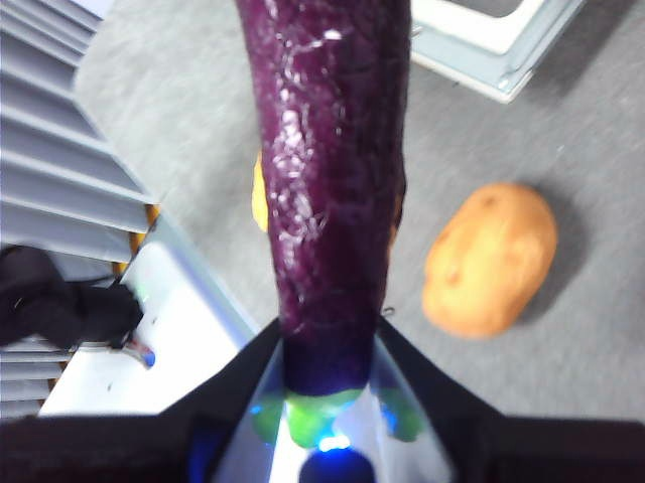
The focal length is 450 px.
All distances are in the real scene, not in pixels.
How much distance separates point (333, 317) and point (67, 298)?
378 mm

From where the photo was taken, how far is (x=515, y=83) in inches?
10.47

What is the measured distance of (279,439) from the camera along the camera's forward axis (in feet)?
1.172

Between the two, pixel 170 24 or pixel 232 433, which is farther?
pixel 170 24

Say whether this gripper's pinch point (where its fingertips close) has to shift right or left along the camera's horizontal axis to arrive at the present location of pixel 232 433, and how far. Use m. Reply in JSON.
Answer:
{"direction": "left", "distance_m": 0.017}

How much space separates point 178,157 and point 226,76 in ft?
0.333

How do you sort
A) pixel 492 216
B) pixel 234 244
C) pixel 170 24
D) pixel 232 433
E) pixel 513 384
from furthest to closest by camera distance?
pixel 170 24 > pixel 234 244 > pixel 513 384 > pixel 492 216 > pixel 232 433

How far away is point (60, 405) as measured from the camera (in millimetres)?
524

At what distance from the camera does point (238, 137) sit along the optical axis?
0.455 metres

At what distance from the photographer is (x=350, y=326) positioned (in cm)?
10.9

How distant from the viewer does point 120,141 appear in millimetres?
573

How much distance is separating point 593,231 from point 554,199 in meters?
0.029

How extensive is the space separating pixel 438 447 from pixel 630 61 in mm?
292

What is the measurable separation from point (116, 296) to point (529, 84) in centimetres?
41.9

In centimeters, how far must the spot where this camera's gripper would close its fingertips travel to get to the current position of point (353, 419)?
22.5

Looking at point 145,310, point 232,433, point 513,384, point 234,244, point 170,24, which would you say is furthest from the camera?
point 170,24

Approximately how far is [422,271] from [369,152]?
0.244m

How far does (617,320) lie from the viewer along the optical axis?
0.255 meters

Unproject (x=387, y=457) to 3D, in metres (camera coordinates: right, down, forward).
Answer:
(0.014, 0.053, 0.111)

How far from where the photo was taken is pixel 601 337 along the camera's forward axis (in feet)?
0.846

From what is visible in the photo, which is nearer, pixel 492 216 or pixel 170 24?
pixel 492 216

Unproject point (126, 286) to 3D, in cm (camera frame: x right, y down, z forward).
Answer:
(-22.0, 5.0, 49.2)

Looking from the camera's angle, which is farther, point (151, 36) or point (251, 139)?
point (151, 36)

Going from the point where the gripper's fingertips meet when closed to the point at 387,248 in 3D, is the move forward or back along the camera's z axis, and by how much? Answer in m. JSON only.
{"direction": "back", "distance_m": 0.029}

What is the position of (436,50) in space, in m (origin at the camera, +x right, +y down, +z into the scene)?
(0.070, -0.126, 0.302)

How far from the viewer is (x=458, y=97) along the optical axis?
0.332 m

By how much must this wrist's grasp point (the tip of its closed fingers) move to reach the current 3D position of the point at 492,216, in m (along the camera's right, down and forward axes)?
(0.089, -0.039, 0.118)
